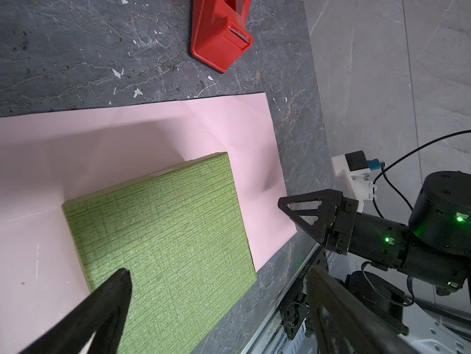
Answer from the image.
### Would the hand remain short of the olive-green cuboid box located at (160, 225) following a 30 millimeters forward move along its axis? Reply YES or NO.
YES

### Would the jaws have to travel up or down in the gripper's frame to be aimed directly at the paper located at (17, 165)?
up

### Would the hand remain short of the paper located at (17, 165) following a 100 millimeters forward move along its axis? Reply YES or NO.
NO

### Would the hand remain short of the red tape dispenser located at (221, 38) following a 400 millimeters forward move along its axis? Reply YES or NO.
NO

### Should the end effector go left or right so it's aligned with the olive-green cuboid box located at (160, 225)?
left

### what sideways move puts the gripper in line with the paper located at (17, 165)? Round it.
0.15 meters left

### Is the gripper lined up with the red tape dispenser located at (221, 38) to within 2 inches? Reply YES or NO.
NO

